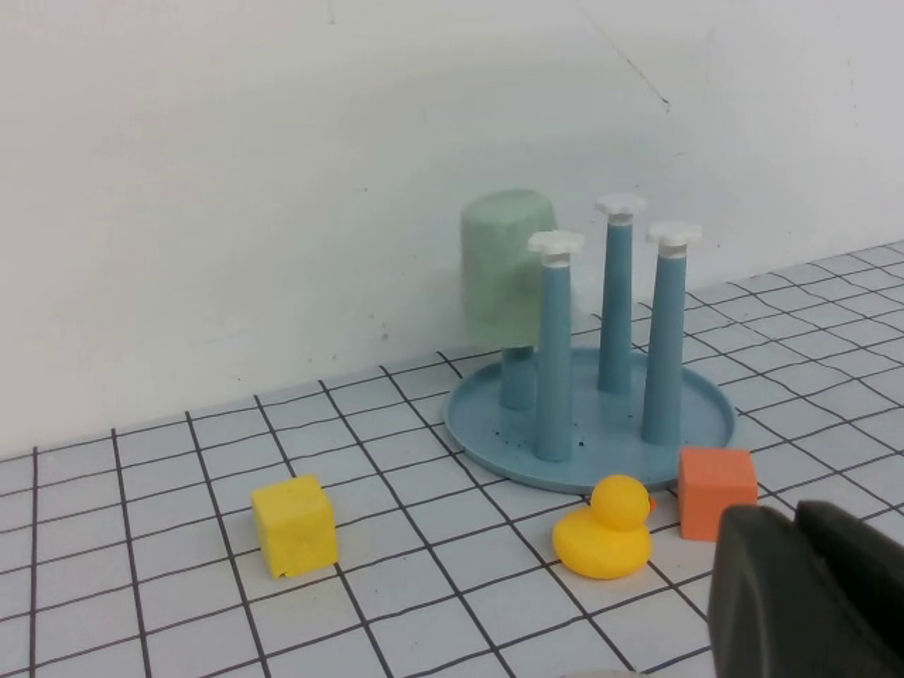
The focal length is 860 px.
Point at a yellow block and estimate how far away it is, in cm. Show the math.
Pixel: (293, 512)
Edges: (282, 481), (309, 571)
Size in the image = sqrt((309 - 282)^2 + (571 - 481)^2) = 94 px
Real size: about 4.7 cm
Depth = focal length * real size / size in the image = 860 * 4.7 / 94 = 43.0 cm
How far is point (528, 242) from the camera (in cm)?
47.9
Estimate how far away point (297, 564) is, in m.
0.433
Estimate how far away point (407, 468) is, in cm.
52.3
